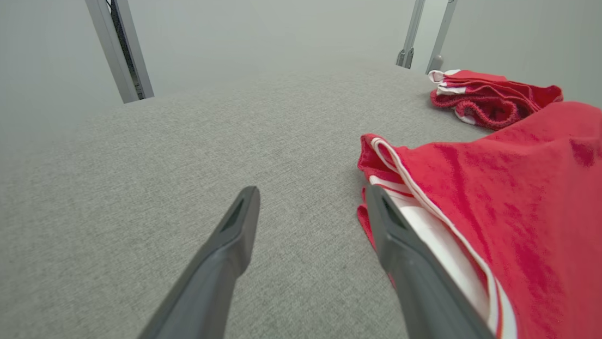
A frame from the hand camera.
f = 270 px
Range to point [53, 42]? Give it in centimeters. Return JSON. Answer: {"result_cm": 46.2}
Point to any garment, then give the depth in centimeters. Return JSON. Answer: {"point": [543, 212], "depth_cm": 15.2}
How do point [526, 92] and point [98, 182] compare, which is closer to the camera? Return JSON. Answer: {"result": "point [98, 182]"}
